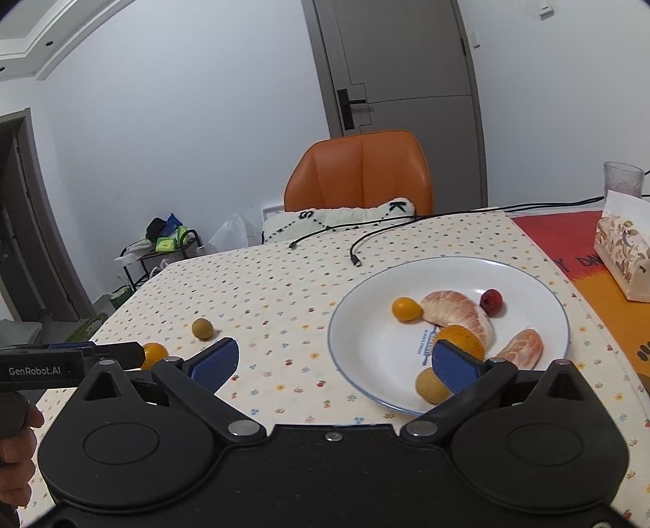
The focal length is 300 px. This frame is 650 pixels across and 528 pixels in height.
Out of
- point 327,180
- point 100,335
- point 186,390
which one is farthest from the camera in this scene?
point 327,180

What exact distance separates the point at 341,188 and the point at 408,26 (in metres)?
1.205

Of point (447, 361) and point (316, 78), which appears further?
point (316, 78)

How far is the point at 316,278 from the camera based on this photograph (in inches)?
16.87

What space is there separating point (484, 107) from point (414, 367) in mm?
1683

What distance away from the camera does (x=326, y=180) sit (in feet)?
3.098

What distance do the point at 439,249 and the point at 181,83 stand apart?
1897mm

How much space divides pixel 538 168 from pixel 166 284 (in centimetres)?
134.4

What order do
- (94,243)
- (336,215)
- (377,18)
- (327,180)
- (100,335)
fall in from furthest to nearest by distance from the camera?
(94,243) > (377,18) > (327,180) > (336,215) > (100,335)

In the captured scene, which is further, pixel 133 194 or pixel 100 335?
pixel 133 194

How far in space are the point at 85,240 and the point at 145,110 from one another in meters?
1.326

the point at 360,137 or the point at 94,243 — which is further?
the point at 94,243

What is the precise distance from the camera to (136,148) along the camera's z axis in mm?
1662

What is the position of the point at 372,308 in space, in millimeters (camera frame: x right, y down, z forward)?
(38, 40, 300)

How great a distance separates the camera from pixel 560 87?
0.678 m

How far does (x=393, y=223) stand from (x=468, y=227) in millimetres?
162

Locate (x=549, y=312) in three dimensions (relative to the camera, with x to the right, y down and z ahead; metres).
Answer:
(0.187, 0.039, 0.215)

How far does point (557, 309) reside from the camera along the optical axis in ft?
0.679

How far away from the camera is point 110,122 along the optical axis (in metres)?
1.566

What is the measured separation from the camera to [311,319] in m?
0.340

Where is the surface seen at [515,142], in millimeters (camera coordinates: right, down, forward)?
(843, -585, 1145)

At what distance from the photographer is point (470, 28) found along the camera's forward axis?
1.146 m

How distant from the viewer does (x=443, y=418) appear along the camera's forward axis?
0.059 meters
